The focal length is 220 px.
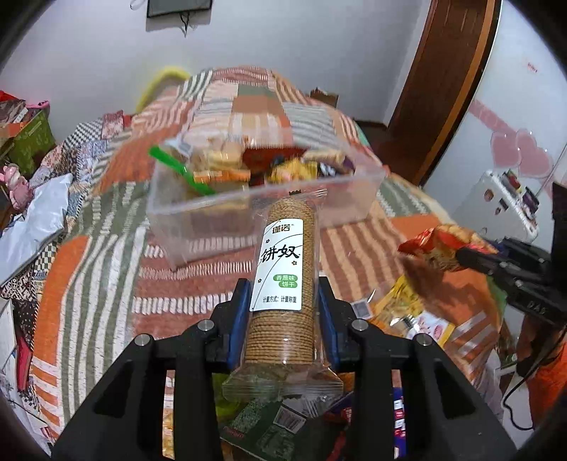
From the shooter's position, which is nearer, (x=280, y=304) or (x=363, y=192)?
(x=280, y=304)

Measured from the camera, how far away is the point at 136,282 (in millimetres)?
183

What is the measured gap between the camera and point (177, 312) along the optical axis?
0.170 meters

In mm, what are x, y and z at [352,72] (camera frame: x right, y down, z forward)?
(589, -1360, 1475)

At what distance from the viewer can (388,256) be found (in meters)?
0.234

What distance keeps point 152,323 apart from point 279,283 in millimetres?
142

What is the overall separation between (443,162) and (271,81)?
116.0 centimetres

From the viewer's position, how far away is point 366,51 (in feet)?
4.292

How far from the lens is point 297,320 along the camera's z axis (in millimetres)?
92

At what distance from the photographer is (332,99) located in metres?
1.305

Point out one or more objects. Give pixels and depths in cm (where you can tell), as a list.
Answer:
- box (262, 202)
- biscuit roll (282, 280): 10.3 cm

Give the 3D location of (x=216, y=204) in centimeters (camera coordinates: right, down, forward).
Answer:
(-5.6, -2.0, 17.2)

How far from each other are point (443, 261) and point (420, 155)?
6.675 feet

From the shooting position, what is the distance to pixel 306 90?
1.515 metres

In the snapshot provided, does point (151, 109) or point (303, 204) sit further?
point (151, 109)

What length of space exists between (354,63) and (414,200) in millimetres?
1785

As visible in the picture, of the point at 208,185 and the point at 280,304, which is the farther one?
the point at 208,185

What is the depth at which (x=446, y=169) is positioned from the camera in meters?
1.047
